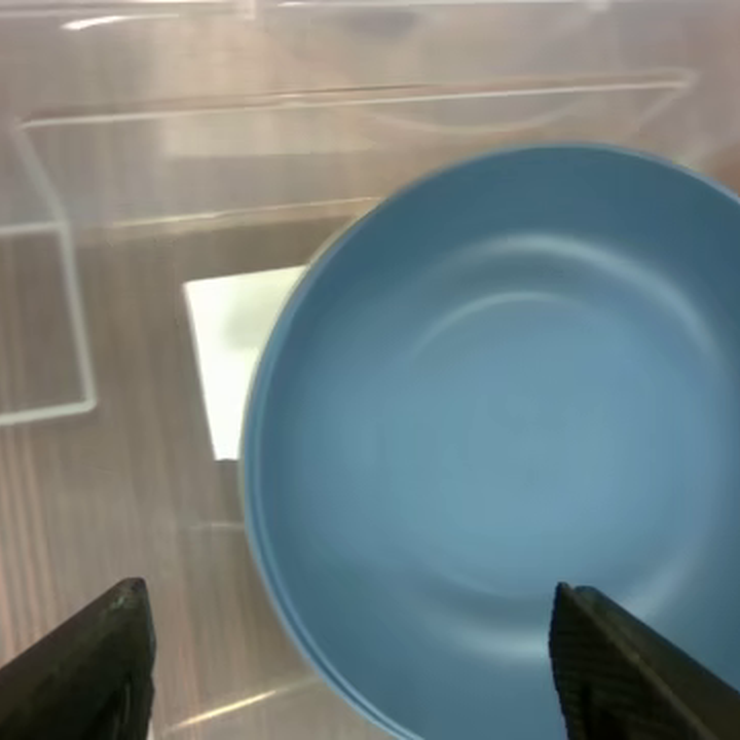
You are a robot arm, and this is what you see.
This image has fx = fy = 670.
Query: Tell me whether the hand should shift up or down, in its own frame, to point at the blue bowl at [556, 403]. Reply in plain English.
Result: The gripper should go down.
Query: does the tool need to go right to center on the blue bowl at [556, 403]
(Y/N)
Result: Y
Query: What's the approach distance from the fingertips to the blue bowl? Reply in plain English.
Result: Roughly 16.7 cm ahead of the tips.
